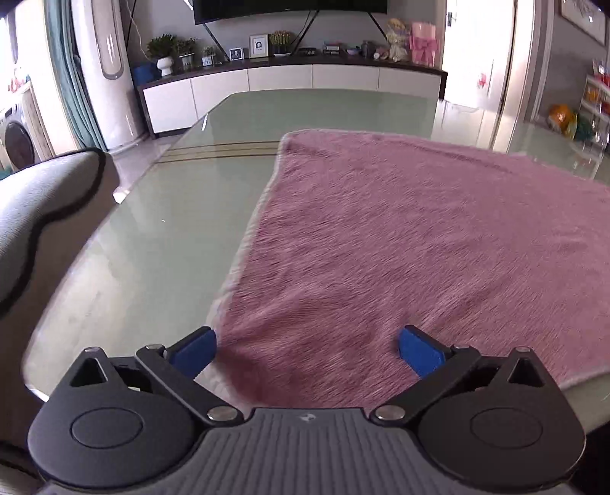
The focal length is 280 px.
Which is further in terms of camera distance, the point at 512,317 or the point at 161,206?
the point at 161,206

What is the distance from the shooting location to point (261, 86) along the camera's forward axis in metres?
1.46

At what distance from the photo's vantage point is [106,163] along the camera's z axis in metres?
0.62

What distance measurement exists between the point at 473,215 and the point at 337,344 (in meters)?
0.18

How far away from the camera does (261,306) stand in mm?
177

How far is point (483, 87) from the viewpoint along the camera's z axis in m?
1.78

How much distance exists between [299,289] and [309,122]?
311 mm

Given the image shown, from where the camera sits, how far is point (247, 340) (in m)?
0.16

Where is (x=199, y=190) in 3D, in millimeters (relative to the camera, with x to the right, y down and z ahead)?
(-113, -74, 279)

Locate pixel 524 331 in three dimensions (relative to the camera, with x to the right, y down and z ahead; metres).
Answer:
(0.150, 0.049, 0.150)

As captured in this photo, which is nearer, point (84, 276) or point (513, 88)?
point (84, 276)

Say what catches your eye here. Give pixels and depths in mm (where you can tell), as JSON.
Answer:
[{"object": "pale green glass table", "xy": [160, 236]}, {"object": "white TV cabinet", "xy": [284, 77], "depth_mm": 1417}, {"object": "pink fluffy towel", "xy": [419, 236], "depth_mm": 214}]

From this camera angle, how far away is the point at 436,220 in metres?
0.23

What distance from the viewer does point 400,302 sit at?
17.3 cm

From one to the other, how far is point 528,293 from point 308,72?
5.439 ft

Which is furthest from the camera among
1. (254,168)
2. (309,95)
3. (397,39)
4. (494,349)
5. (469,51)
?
(469,51)

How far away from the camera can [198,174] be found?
0.30 m

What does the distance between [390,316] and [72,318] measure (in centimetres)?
24.5
